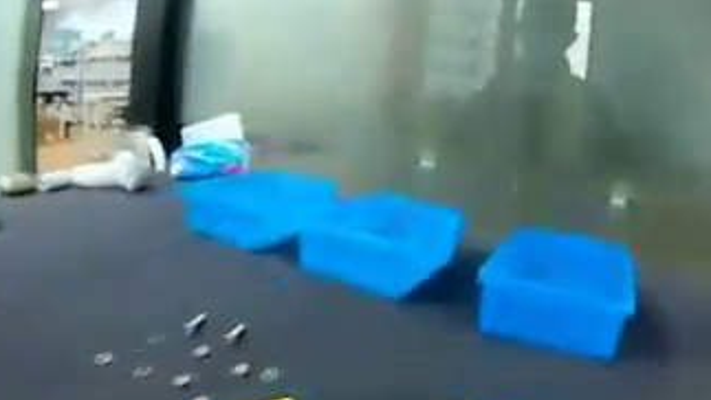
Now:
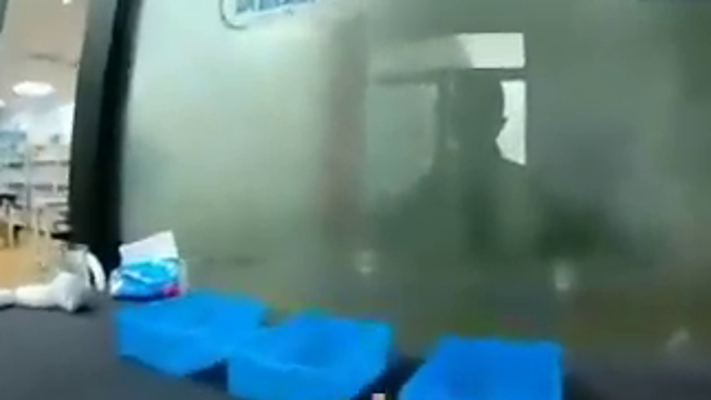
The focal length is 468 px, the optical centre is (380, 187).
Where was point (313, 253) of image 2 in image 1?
[379, 142]
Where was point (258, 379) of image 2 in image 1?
[332, 253]
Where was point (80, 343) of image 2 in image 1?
[142, 220]
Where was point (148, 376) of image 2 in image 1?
[212, 251]
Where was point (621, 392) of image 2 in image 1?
[673, 307]
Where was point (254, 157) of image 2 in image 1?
[325, 44]
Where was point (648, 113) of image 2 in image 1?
out of view
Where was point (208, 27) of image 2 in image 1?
out of view
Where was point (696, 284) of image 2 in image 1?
out of view
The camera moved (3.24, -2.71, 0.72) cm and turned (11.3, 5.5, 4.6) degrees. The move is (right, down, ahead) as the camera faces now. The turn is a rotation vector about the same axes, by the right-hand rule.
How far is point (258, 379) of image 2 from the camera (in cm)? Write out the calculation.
In image 1: (332, 253)
Lens distortion: too large to triangulate
Depth by eye ≈ 38.5 cm
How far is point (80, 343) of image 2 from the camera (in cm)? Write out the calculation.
In image 1: (142, 220)
Lens distortion: too large to triangulate
Depth by eye ≈ 46.3 cm
